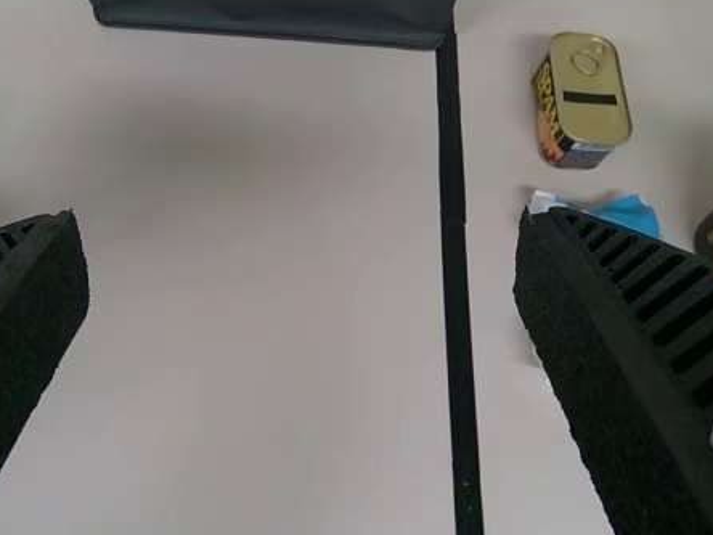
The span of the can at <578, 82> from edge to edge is 6.4 cm.
